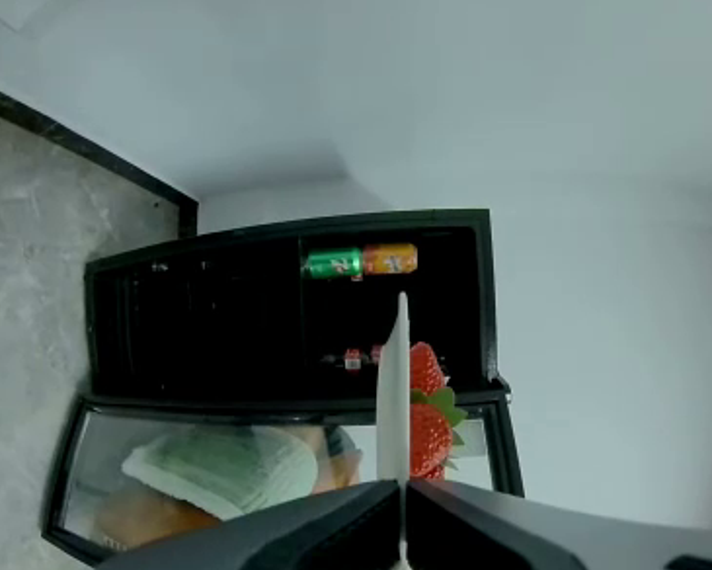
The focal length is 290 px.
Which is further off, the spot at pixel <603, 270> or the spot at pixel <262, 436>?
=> The spot at pixel <603, 270>
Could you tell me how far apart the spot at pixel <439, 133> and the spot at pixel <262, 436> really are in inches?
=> ~39.5 in
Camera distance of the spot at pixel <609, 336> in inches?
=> ~34.7 in
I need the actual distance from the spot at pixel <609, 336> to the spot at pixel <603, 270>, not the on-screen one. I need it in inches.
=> ~10.4 in
